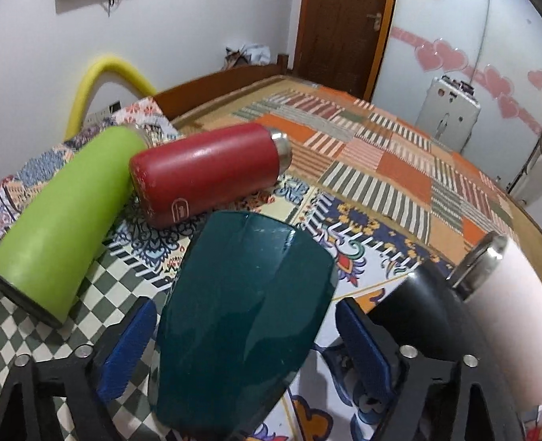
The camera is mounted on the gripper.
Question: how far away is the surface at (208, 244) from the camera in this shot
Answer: In camera coordinates, the surface at (208, 244) has a depth of 9.0 cm.

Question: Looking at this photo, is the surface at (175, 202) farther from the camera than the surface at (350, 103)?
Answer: No

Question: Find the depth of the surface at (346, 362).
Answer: From the look of it, the surface at (346, 362) is 12.7 cm from the camera.

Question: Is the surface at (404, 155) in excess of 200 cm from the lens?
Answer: No

